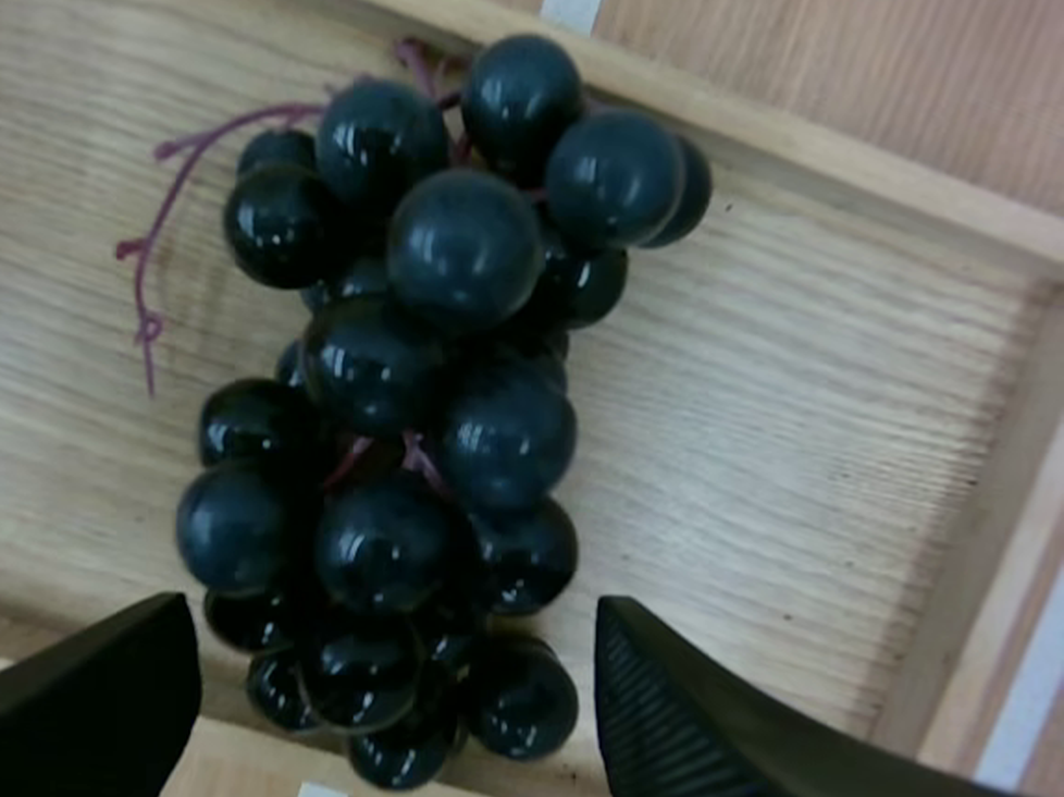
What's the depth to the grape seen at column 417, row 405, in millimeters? Roughly 103 millimeters.
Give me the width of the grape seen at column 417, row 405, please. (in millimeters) Roughly 21 millimeters.
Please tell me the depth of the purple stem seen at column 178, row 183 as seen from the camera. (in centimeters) Roughly 14.5 centimeters.
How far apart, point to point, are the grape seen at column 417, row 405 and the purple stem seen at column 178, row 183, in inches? Roughly 3.2 inches.
